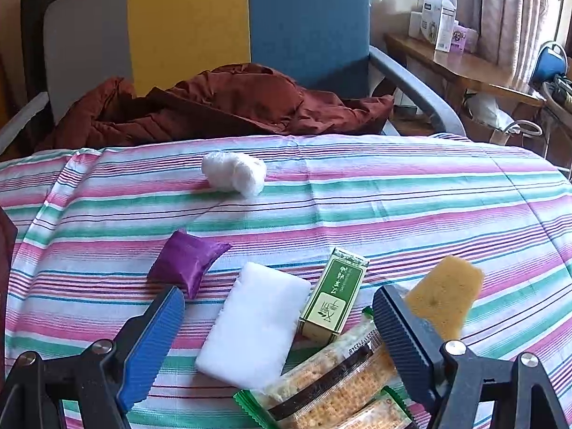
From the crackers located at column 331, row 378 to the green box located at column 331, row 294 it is 62 millimetres.
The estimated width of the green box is 31 millimetres.
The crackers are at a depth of 157 millimetres.
